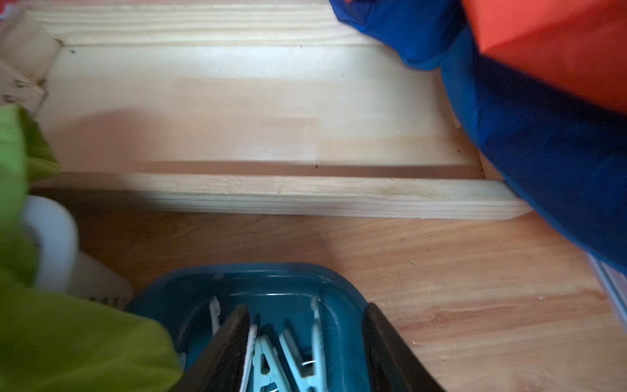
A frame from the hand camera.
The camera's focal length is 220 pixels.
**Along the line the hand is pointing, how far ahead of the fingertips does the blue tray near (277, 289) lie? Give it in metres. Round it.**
About 0.07 metres.

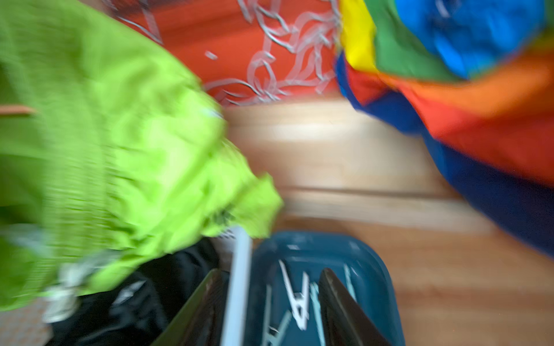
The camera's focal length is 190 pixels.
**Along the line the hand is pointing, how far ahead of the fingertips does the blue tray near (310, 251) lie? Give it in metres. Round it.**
About 0.14 metres.

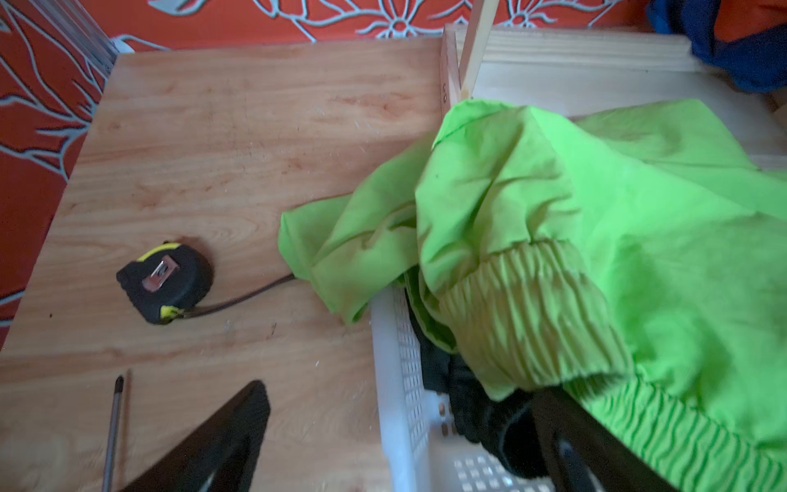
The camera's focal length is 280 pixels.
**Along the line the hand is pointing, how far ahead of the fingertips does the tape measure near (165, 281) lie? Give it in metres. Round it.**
About 0.17 metres.

